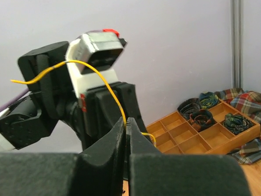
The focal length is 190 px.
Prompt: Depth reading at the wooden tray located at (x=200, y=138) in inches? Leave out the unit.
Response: 25.6

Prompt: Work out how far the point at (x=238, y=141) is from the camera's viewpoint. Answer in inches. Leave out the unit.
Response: 23.4

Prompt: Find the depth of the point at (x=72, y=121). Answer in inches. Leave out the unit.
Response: 9.9

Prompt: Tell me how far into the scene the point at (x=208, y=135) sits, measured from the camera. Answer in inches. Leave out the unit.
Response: 26.4

